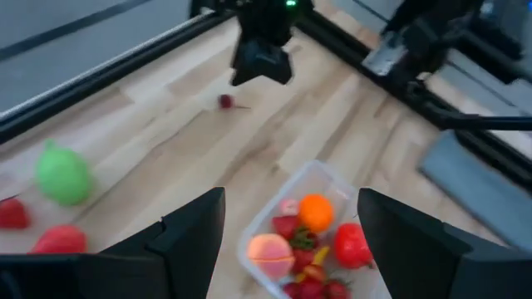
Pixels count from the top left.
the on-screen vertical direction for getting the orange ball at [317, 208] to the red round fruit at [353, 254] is down
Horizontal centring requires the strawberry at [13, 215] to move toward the right.
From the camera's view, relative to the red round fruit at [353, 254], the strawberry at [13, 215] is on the left.
